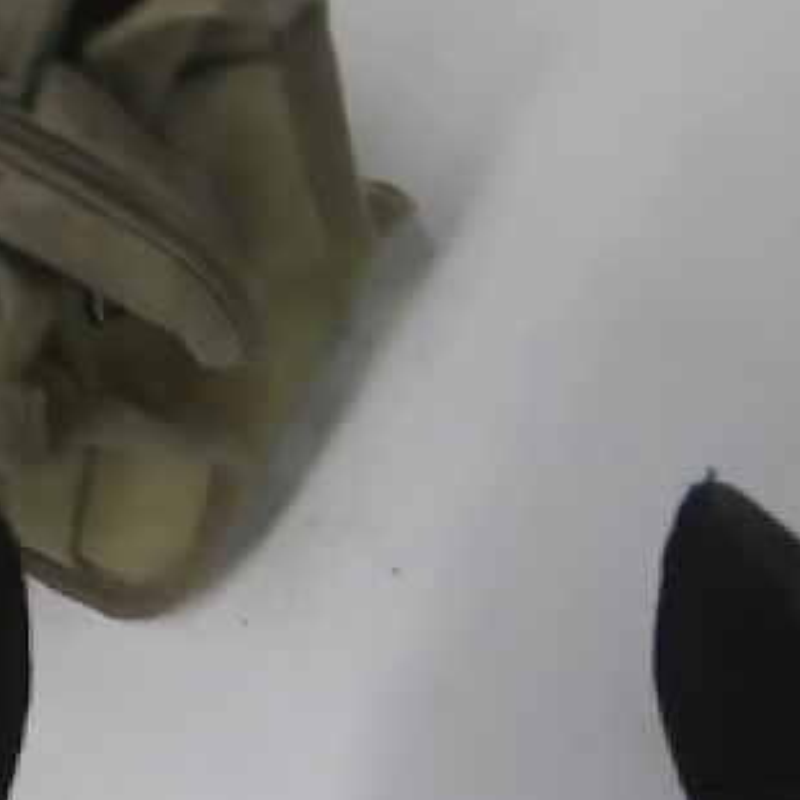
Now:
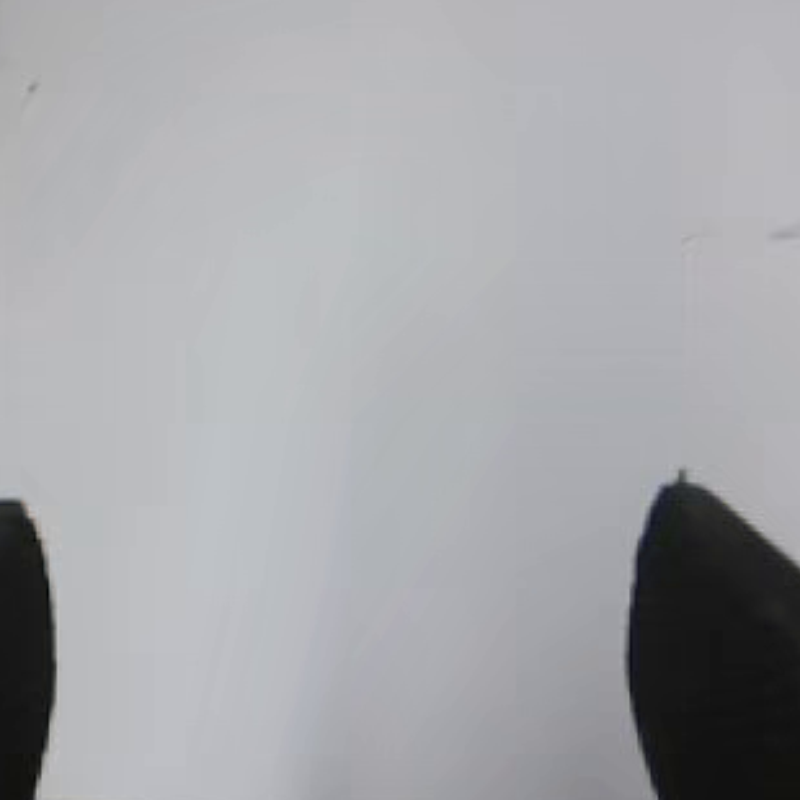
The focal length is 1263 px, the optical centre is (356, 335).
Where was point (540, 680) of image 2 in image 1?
out of view
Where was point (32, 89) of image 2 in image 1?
[389, 568]
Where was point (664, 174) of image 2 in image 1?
out of view
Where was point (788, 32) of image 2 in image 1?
out of view
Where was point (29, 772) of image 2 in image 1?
on the gripper
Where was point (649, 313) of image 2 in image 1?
out of view
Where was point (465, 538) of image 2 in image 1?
out of view
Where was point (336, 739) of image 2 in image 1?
out of view
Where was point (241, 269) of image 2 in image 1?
out of view
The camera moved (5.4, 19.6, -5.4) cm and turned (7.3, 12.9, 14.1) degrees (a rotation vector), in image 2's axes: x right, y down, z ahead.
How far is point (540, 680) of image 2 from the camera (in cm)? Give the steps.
In image 1: out of view, so can't triangulate
Depth ≈ 32.0 cm
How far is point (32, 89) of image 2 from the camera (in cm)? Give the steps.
In image 1: (389, 568)
Lens distortion: small
Corrected for the turn = (389, 568) rotated by (-7.3, -12.9, -14.1) degrees = (180, 763)
Parallax in y = 763 - 89 = 674 px
Pixels from centre = 763 - 335 = 428 px
Depth = (focal length · move down - pixels from centre · move ahead) / parallax = (1263 · 19.6 - 428 · (-5.4)) / 674 = (24754.8 - (-2311.2)) / 674 = 27066 / 674 = 40.2 cm
